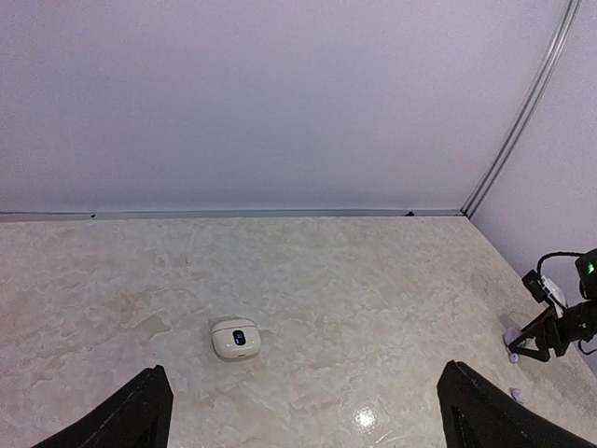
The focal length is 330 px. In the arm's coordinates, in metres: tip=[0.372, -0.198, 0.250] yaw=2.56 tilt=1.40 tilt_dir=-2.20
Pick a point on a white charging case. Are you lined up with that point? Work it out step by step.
White charging case: at (235, 336)
Where the gripper would land if it went straight down: below the image
Offset right in the image: about -0.010 m
Offset up in the image: about 0.160 m
Image right, in the arm's axes = (cos(yaw), sin(yaw)) = (cos(2.56), sin(2.56)) = (-0.836, 0.549)
Image up, in the arm's axes = (-sin(yaw), cos(yaw)) = (-0.549, -0.836)
Move = offset right * image right + offset up * image up = -0.010 * (-0.836, 0.549) + 0.160 * (-0.549, -0.836) = (-0.079, -0.139) m
Goal = tip + move = (0.372, -0.198) + (-0.079, -0.139) = (0.293, -0.337) m
Length of the move = sqrt((-0.079)^2 + (-0.139)^2) = 0.160 m
Lined up (within 0.02 m)? 0.160 >= 0.02, so no
